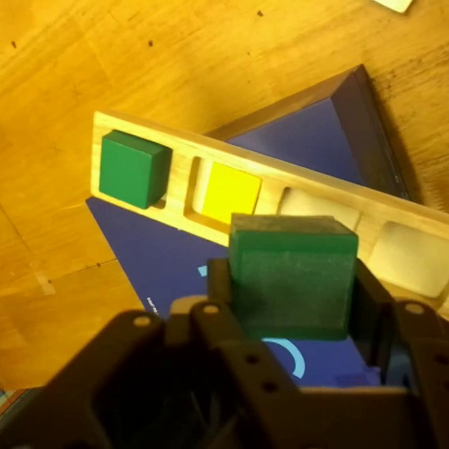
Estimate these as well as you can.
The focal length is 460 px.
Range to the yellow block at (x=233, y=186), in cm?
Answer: 23.9 cm
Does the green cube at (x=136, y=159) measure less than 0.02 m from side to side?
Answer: no
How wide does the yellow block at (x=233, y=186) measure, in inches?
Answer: 1.1 in
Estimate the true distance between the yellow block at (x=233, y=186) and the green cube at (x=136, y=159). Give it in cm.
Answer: 5.3 cm
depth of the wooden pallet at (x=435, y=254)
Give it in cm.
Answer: 21.8 cm
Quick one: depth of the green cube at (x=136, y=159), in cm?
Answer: 24.0 cm
